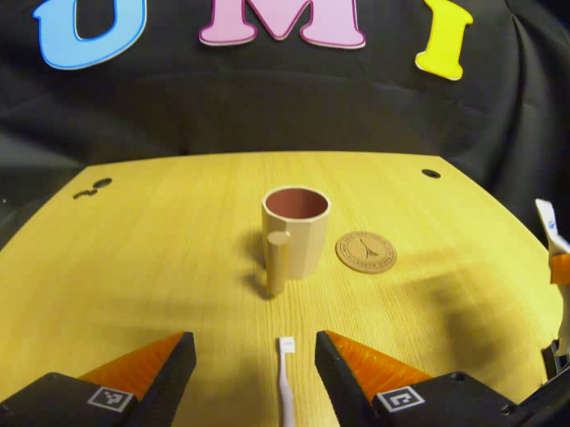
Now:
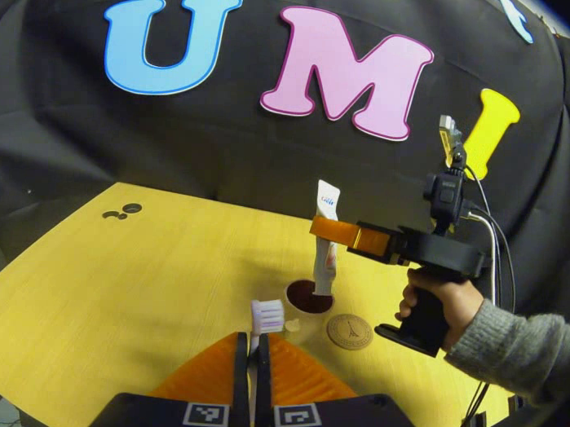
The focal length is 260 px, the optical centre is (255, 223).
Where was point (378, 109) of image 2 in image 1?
[325, 22]
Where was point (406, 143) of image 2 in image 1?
[367, 50]
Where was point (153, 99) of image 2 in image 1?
[96, 68]
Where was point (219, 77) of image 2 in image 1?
[154, 30]
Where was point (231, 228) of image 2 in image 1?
[208, 176]
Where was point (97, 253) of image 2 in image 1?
[70, 230]
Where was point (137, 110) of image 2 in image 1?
[84, 86]
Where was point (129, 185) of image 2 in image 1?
[99, 165]
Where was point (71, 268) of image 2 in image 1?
[46, 252]
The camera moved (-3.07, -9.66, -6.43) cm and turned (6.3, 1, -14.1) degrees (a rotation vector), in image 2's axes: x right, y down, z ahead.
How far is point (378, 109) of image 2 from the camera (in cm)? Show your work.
In image 1: (325, 22)
Lens distortion: too large to triangulate
Depth by eye ≈ 50.2 cm
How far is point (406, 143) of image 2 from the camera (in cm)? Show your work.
In image 1: (367, 50)
Lens distortion: too large to triangulate
Depth by eye ≈ 54.5 cm
